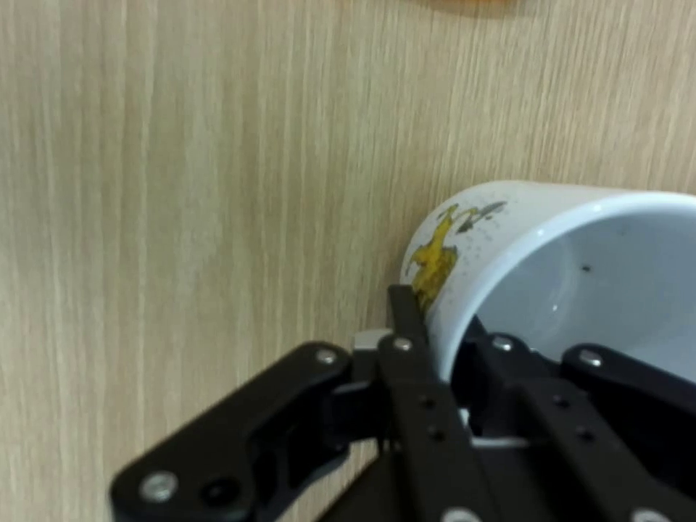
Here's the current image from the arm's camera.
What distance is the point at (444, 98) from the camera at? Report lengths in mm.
Estimated at 200 millimetres.
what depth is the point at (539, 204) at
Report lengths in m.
0.134 metres.
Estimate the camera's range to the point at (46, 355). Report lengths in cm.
It's 21.2 centimetres away.
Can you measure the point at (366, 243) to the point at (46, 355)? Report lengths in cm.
They're about 13.8 centimetres apart.
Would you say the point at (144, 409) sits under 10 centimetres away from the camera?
no
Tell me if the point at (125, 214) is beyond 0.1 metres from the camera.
yes
